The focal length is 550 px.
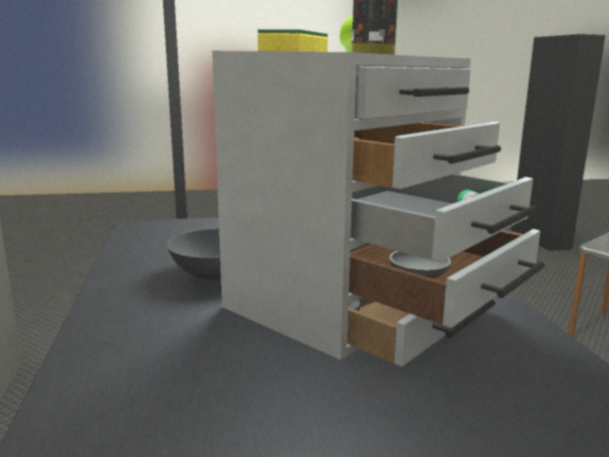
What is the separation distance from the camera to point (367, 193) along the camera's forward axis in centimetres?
96.7

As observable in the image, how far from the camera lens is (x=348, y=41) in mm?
893

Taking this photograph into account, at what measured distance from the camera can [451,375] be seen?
28.86 inches

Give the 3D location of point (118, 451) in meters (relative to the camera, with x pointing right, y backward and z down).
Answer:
(-0.198, -0.599, 0.238)

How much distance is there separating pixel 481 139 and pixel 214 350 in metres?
0.503

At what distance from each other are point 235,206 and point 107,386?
313mm

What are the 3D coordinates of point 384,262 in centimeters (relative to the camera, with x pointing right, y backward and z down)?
(13.0, -87.7, 5.5)

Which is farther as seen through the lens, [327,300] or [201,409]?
[327,300]

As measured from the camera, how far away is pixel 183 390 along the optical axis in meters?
0.706

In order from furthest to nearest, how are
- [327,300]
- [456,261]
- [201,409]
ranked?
[456,261], [327,300], [201,409]

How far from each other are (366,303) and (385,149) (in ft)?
1.065

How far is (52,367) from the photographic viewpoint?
764 millimetres

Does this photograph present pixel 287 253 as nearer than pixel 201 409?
No

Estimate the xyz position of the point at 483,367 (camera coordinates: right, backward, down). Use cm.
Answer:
(25.2, -75.3, 19.4)

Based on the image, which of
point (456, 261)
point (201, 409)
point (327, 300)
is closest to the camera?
point (201, 409)

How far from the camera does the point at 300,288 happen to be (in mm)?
802

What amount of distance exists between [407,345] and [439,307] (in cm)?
8.8

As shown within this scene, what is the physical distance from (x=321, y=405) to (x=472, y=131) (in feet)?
1.431

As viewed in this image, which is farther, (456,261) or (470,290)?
(456,261)

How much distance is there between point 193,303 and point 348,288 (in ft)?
1.077

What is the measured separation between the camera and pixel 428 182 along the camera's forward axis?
947mm

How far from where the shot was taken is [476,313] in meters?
0.799

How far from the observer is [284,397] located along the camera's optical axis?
27.14 inches
